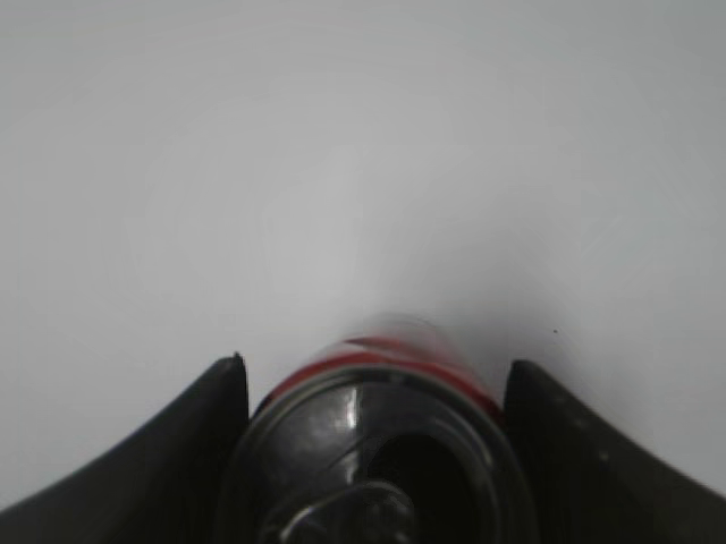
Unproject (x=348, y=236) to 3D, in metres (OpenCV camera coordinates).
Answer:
(-0.007, -0.008, 0.223)

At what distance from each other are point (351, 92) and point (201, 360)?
125 mm

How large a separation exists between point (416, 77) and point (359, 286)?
0.087m

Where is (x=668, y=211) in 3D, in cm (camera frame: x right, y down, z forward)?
(11.3, -1.7, 21.0)

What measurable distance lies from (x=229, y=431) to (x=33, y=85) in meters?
0.212

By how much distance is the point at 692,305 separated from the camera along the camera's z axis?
0.206 meters

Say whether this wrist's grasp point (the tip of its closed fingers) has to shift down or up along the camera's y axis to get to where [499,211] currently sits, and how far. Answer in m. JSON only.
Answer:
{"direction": "up", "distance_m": 0.050}

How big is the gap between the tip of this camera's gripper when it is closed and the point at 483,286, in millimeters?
107

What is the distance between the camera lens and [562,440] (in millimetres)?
88

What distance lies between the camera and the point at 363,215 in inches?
8.77

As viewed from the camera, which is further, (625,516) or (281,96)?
(281,96)

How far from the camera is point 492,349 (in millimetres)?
213

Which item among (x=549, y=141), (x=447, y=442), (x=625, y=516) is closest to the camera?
(x=625, y=516)

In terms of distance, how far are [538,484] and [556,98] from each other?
0.163 meters

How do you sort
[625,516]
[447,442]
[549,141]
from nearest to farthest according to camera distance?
[625,516] < [447,442] < [549,141]

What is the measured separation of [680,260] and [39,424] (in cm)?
26.1

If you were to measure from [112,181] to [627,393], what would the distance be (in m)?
0.221

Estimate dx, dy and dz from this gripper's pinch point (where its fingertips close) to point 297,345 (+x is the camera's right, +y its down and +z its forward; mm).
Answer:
(-30, 3, 101)

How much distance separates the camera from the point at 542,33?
221mm

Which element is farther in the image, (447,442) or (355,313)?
(355,313)

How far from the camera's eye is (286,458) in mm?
98

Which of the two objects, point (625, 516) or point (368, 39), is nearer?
point (625, 516)

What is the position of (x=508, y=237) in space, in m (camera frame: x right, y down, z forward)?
(0.055, -0.007, 0.216)

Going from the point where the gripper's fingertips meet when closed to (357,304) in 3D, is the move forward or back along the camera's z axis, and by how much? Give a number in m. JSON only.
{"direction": "forward", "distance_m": 0.100}

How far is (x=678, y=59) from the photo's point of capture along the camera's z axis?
21.4cm

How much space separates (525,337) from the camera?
212 millimetres

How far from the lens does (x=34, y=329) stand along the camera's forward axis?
9.24 inches
